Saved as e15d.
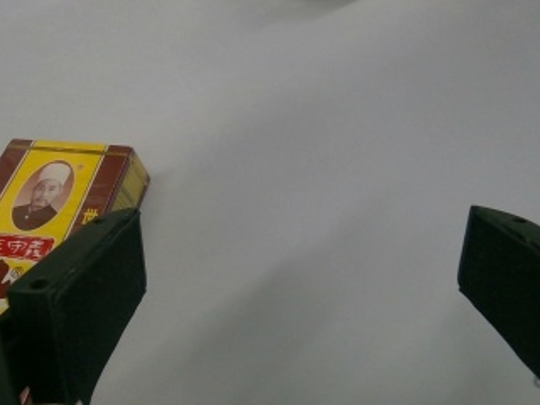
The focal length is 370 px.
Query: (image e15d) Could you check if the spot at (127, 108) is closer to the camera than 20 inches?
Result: Yes.
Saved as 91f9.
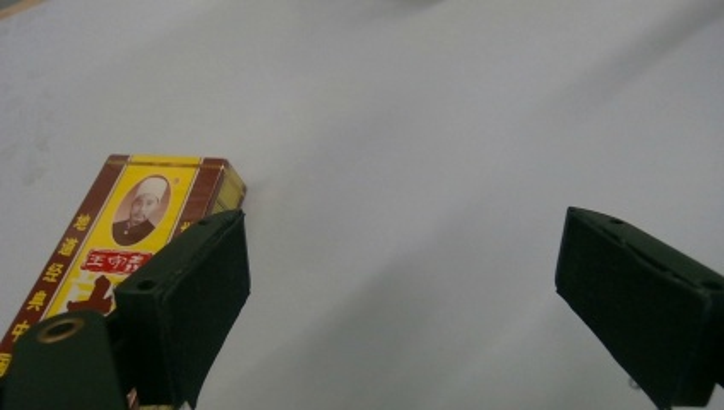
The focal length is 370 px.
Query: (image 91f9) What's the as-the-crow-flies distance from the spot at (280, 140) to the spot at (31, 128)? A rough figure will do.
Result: 6 inches.
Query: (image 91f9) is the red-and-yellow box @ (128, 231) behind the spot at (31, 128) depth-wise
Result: No.
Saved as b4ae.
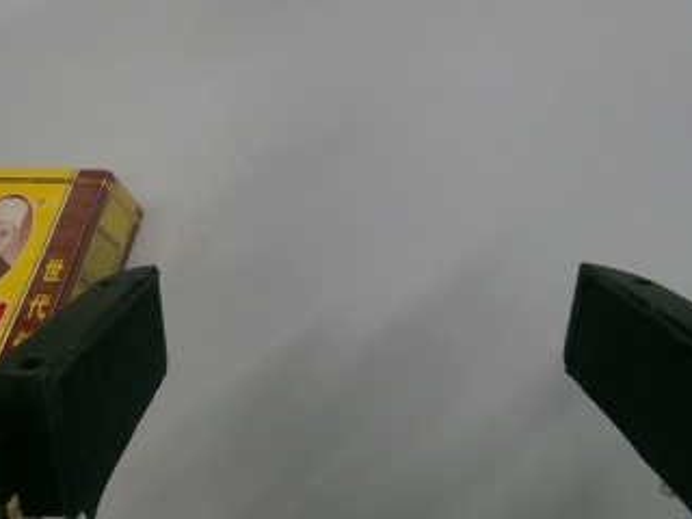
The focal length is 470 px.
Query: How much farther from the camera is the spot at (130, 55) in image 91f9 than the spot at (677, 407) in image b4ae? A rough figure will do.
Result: 7 inches.
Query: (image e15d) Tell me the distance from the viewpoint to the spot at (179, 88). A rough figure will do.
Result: 8 inches.
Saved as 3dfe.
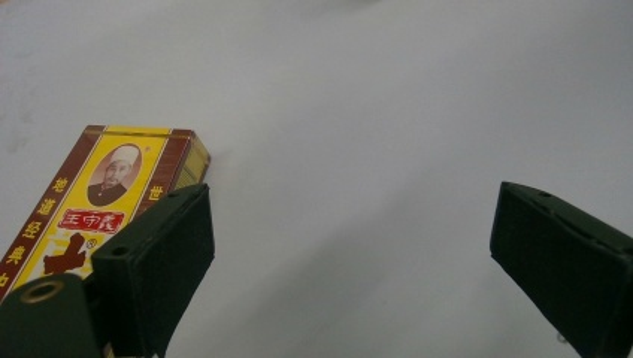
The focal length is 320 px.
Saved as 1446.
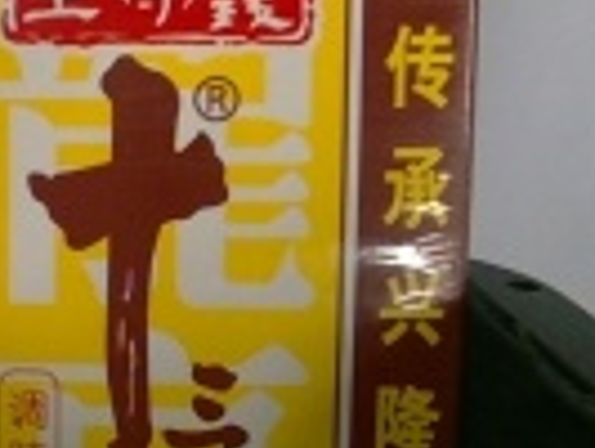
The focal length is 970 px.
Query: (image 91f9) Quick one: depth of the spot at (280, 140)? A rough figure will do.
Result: 8 inches.
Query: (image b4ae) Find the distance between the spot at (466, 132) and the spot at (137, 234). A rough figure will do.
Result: 5 inches.
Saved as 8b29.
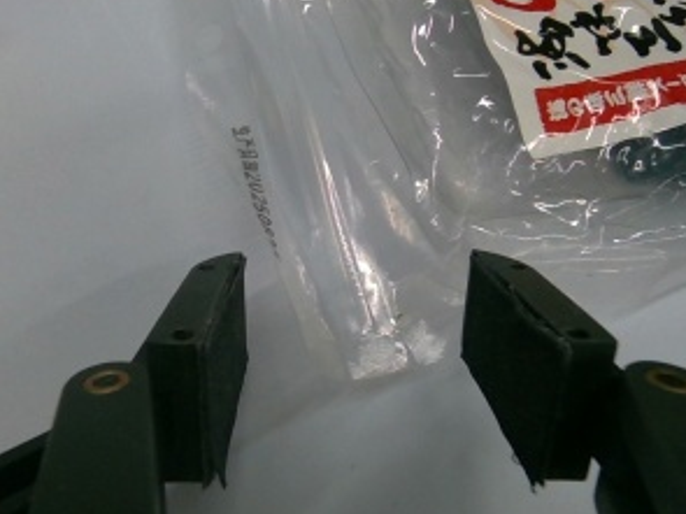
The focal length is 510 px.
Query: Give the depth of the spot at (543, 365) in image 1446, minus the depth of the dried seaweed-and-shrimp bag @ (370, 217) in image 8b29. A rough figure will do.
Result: -2 inches.
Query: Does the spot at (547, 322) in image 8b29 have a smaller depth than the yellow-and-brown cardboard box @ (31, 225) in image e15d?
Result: Yes.
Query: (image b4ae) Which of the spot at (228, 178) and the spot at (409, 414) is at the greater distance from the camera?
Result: The spot at (228, 178).
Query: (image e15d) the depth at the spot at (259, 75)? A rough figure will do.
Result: 8 inches.
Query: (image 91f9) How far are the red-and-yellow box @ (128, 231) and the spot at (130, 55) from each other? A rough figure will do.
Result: 6 inches.
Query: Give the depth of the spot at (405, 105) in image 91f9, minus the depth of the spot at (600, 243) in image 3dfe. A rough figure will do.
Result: 5 inches.
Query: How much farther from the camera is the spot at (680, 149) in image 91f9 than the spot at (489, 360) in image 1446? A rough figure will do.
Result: 3 inches.
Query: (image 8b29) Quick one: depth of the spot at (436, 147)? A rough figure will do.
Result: 6 inches.
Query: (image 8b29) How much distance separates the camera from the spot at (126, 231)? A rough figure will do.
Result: 5 inches.
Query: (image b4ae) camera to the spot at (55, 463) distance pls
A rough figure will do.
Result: 2 inches.
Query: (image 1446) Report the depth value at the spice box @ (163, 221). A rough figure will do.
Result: 3 inches.
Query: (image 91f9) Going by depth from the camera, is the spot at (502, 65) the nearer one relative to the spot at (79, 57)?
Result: Yes.
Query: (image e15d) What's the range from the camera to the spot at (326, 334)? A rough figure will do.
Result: 5 inches.
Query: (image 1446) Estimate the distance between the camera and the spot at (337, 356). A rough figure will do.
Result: 3 inches.
